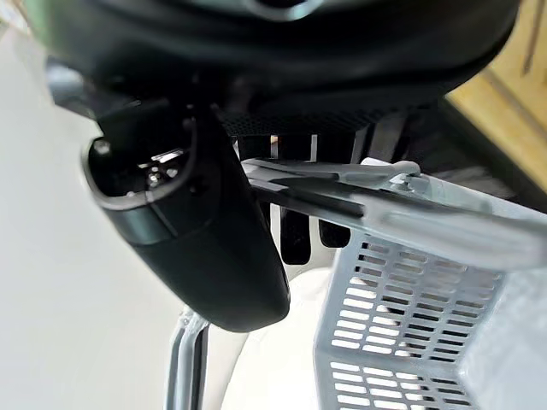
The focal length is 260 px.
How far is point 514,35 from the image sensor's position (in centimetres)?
60.1

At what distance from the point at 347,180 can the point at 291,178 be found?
3.0 cm

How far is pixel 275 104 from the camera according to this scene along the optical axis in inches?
2.43

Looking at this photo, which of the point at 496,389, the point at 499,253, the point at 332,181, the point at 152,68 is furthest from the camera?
the point at 496,389

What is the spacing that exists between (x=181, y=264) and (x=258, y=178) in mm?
48

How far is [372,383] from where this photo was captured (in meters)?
0.291

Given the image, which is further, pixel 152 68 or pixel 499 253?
pixel 499 253

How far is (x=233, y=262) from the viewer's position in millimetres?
65

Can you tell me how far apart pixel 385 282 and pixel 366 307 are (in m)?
0.042

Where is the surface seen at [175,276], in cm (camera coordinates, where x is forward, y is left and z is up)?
(6.4, 2.4, -1.6)

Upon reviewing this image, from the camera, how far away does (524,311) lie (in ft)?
0.875

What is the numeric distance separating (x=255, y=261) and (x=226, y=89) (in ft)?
0.139

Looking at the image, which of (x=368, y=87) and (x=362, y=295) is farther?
(x=362, y=295)

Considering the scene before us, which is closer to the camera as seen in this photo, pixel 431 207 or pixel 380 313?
pixel 431 207

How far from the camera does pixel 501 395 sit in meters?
0.263

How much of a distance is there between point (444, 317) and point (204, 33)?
0.368 meters

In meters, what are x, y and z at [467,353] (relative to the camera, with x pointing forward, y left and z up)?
(0.305, -0.230, -0.167)

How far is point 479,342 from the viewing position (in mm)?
297

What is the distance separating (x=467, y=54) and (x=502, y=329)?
1.127ft

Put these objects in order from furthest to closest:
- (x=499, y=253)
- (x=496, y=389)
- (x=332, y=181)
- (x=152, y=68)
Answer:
1. (x=496, y=389)
2. (x=332, y=181)
3. (x=499, y=253)
4. (x=152, y=68)

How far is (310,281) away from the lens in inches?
28.71

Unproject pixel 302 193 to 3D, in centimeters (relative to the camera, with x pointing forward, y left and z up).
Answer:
(9.3, -1.1, 0.7)

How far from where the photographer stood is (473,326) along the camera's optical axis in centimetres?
30.1
